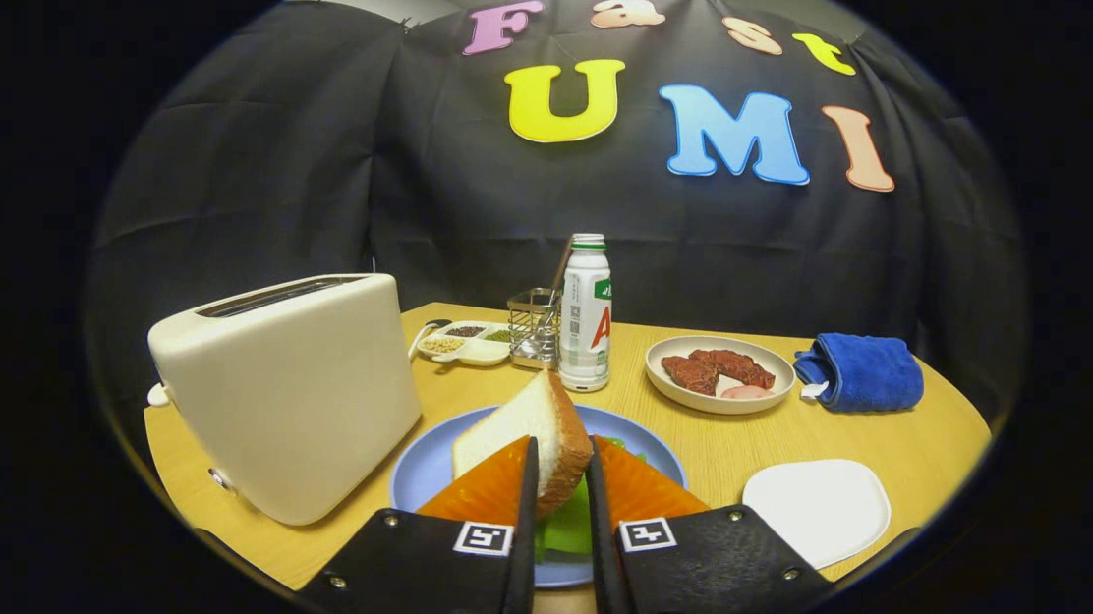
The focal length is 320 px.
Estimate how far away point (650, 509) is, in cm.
7.4
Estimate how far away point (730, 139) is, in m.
0.531
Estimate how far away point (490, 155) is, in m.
0.687
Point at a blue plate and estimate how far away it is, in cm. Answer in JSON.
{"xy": [429, 473], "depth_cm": 19.7}
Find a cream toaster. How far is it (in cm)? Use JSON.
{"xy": [296, 389], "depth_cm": 13.4}
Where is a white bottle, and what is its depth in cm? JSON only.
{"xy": [586, 315], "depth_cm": 35.8}
